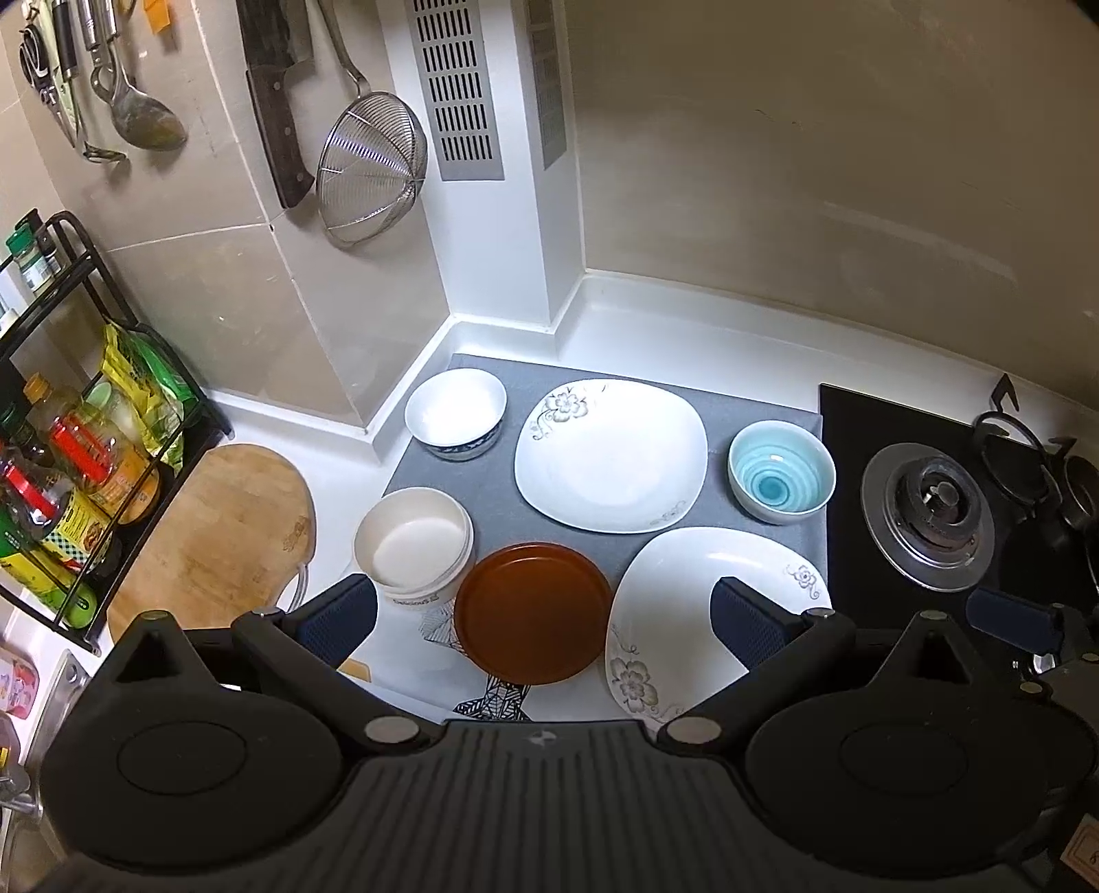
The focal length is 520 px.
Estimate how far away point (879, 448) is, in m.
0.549
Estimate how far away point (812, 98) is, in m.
0.416
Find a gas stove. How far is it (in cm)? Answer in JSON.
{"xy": [926, 516], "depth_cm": 44.8}
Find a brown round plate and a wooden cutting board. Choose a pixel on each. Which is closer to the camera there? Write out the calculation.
Brown round plate: at (532, 611), depth ≈ 47.4 cm
Wooden cutting board: at (212, 542), depth ≈ 54.1 cm
Comparison: 47.4 < 54.1
Closer: brown round plate
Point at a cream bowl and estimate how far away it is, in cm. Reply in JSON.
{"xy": [411, 542], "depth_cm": 52.1}
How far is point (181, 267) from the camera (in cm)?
43.9
